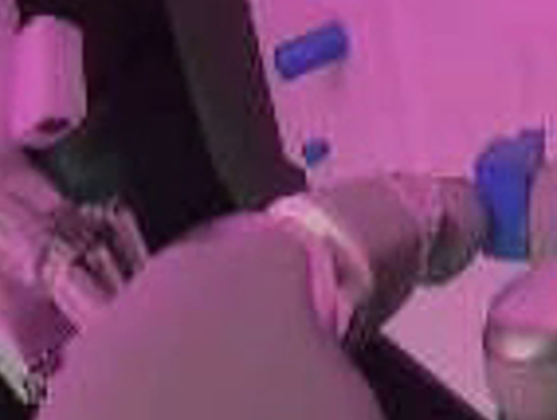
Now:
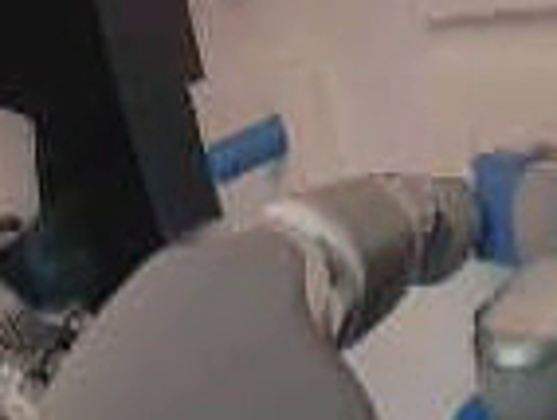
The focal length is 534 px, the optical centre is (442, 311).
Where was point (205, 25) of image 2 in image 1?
out of view
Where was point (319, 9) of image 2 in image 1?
out of view
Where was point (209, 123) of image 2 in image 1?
[269, 27]
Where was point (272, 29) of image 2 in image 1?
out of view
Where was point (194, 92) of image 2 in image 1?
out of view
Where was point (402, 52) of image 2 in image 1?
out of view
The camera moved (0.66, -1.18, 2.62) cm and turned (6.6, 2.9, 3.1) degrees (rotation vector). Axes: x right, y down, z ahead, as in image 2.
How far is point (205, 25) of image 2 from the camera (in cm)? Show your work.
Match in image 1: out of view, so can't triangulate
Depth by eye ≈ 30.5 cm
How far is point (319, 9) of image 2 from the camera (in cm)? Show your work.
Match in image 1: out of view, so can't triangulate
Depth by eye ≈ 21.6 cm
